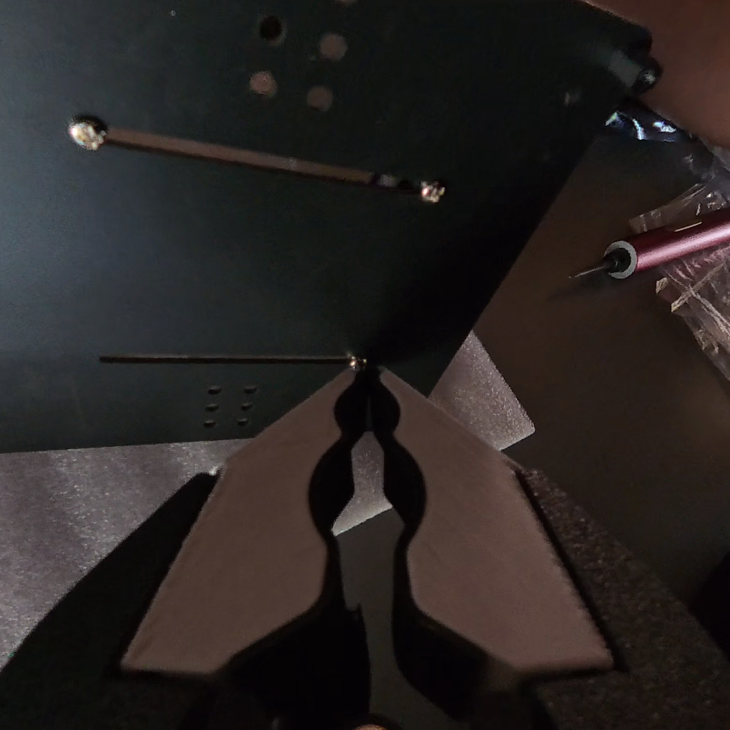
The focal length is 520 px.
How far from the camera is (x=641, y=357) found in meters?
0.257

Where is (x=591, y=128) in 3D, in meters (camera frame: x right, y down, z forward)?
(0.048, -0.049, 0.115)

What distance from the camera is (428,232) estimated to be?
0.414ft

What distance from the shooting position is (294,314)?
134mm

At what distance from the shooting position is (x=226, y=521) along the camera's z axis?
0.271 feet

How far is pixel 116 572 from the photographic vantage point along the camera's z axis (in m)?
0.074

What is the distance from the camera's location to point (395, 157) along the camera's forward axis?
0.109 meters

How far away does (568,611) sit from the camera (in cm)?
6.6

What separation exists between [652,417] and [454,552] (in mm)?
203

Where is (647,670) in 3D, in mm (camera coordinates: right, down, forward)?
(34, 37, 59)

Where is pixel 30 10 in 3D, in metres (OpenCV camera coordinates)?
(-0.044, -0.046, 0.075)

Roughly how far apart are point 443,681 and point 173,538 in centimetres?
4.6

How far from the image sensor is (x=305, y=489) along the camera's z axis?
8.9cm

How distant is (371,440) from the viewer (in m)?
0.186
